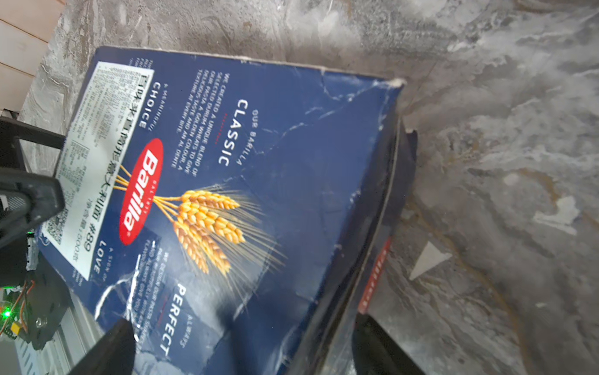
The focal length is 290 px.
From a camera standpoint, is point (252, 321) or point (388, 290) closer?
point (252, 321)

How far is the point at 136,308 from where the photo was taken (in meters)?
0.118

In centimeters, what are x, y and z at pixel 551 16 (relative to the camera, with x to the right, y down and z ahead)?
(10.4, -6.9, 14.5)

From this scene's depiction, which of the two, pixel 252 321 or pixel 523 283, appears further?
pixel 523 283

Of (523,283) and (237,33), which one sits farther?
(237,33)

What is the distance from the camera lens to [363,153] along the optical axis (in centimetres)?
9.6

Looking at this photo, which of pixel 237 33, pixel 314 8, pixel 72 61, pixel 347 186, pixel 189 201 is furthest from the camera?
pixel 72 61

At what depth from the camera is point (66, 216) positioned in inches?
5.92

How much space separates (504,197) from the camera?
0.144 m

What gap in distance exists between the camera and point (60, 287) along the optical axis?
0.258 meters

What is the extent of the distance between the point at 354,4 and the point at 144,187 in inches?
6.21

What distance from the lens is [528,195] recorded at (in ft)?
0.464

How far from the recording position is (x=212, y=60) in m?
0.129

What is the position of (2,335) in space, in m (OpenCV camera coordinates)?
(-0.371, 0.177, 0.306)

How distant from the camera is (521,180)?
0.469 ft

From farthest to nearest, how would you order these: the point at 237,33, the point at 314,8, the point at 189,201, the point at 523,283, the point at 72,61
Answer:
the point at 72,61
the point at 237,33
the point at 314,8
the point at 523,283
the point at 189,201

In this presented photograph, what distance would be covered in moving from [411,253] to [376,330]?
69 mm

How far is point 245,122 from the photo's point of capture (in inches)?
4.54

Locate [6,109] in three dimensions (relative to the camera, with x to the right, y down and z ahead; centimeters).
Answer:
(-53.6, -13.2, 42.7)

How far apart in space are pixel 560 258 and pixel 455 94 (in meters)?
0.073

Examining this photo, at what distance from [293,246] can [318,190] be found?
19 mm

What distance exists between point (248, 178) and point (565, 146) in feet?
0.414

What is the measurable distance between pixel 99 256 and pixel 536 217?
19.6 cm
